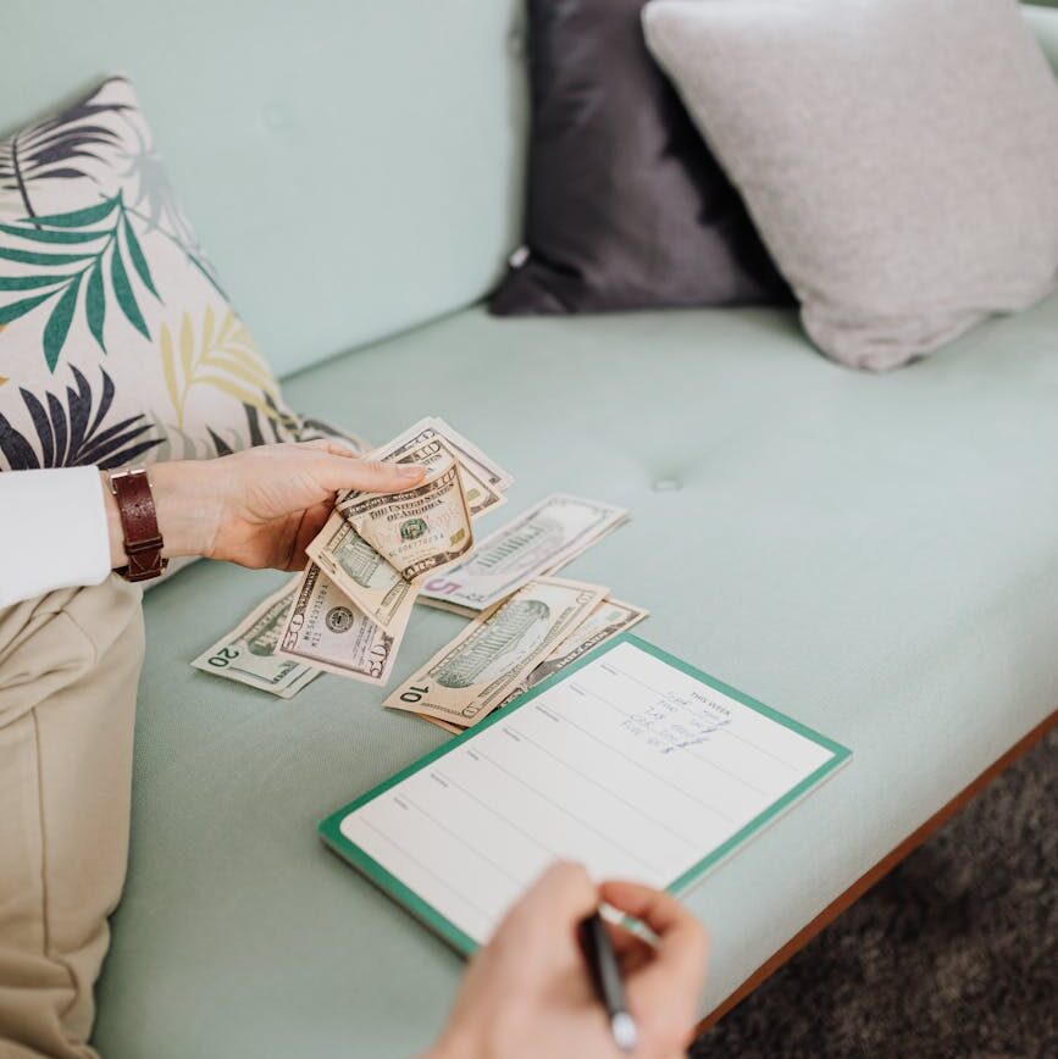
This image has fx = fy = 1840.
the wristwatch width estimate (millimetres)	21
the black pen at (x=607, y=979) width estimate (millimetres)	13
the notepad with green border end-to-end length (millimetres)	273
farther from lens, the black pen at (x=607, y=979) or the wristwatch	wristwatch
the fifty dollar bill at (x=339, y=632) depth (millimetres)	1114
